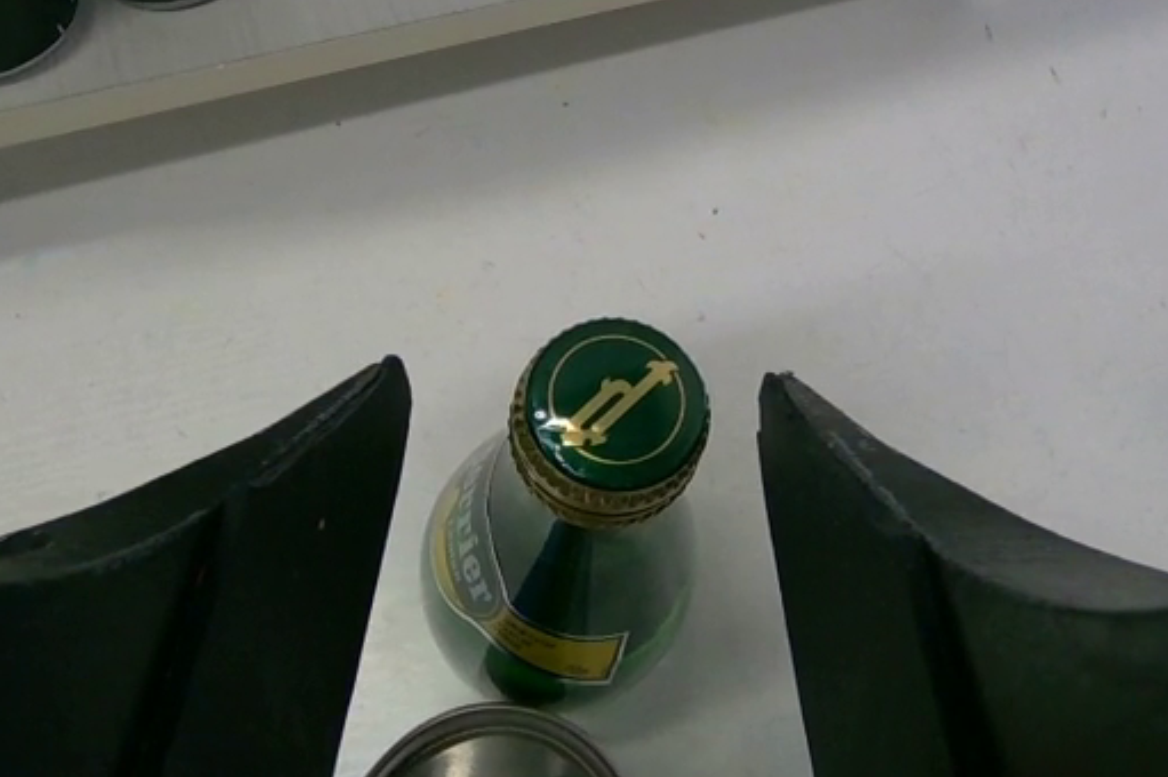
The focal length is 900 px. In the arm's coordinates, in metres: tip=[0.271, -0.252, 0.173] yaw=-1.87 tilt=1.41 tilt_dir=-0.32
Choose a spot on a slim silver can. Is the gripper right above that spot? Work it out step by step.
Slim silver can: at (488, 775)
Spot straight below the gripper: (580, 388)
Error right in the image ~ -0.010 m
Error up in the image ~ -0.056 m
Image right, in the arm's axes = (cos(yaw), sin(yaw)) = (cos(-1.87), sin(-1.87)) = (-0.295, -0.956)
Image up, in the arm's axes = (-sin(yaw), cos(yaw)) = (0.956, -0.295)
Move = error right * image right + error up * image up = -0.010 * (-0.295, -0.956) + (-0.056) * (0.956, -0.295) = (-0.051, 0.026) m
New position = tip + move = (0.271, -0.252) + (-0.051, 0.026) = (0.220, -0.226) m
Distance to move = sqrt((-0.051)**2 + 0.026**2) = 0.057 m
Lined up (within 0.02 m)? 0.057 >= 0.02, so no
